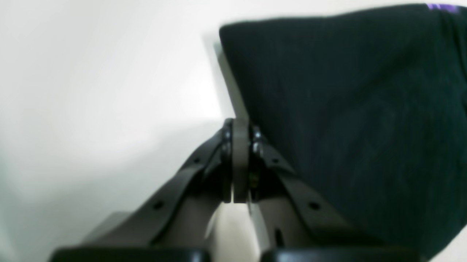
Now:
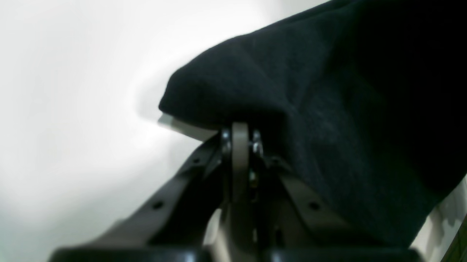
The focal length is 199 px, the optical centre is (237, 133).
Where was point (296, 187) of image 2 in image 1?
on the gripper
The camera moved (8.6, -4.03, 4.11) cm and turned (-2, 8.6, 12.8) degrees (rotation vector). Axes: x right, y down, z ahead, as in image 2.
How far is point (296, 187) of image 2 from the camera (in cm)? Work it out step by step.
Same point in image 1: it moves with the camera, so can't triangulate
Estimated depth ≈ 7.1 cm
